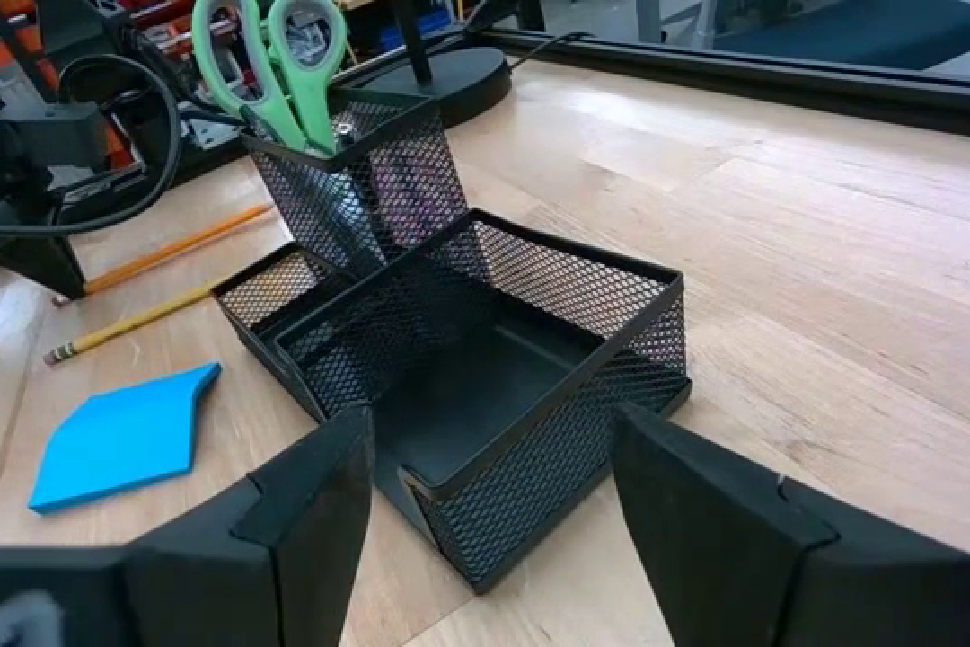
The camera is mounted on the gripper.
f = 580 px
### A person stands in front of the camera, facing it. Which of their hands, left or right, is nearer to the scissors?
right

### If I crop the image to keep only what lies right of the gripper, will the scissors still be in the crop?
no

